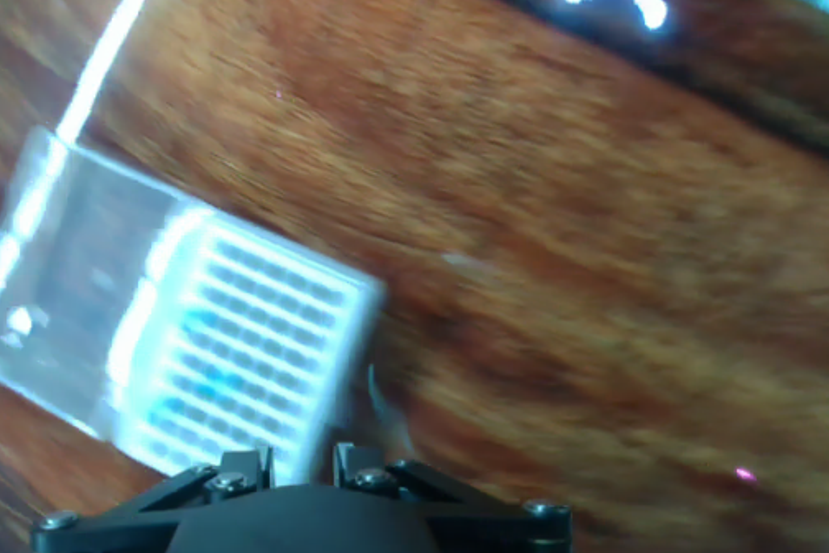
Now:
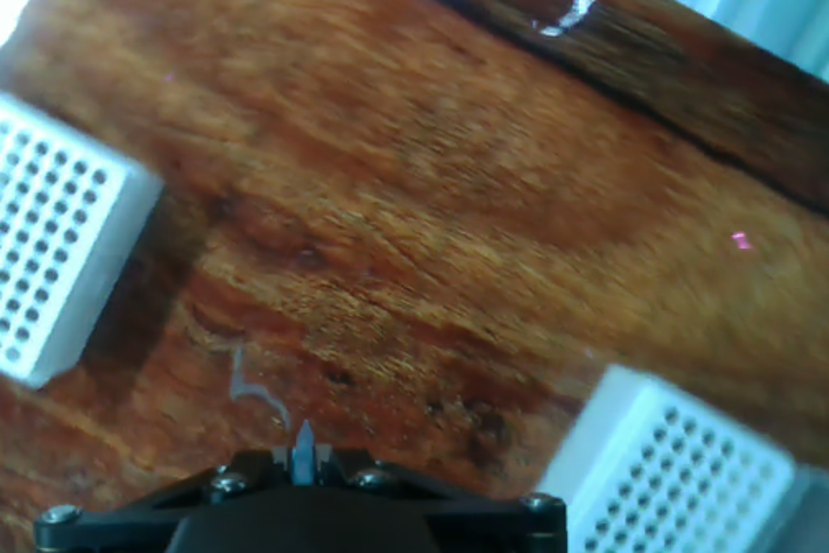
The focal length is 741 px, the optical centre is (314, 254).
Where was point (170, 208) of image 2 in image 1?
[385, 326]
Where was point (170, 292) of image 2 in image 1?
[391, 422]
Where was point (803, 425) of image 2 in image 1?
out of view
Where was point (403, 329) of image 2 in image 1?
[671, 475]
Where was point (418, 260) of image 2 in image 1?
[686, 396]
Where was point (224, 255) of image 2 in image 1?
[452, 383]
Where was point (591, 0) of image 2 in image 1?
out of view
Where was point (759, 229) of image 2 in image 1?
out of view
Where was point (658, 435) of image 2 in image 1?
out of view
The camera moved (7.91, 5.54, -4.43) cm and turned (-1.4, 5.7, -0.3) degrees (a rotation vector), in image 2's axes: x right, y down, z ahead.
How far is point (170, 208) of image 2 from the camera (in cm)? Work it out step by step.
Match in image 1: (385, 326)
Lens distortion: small
With the camera's turn undone = (385, 326) rotated by (1.4, -5.7, 0.3) degrees = (311, 308)
Shift in x = 311 - 170 = 141 px
Pixels from centre = 311 - 314 = -3 px
Depth = (focal length * move right - pixels from centre * move ahead) / shift = (741 * 7.91 - (-3) * (-4.43)) / 141 = (5861.31 - 13.29) / 141 = 5848.02 / 141 = 41.5 cm
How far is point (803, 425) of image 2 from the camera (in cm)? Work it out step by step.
Match in image 1: out of view, so can't triangulate
Depth by eye: about 40.9 cm
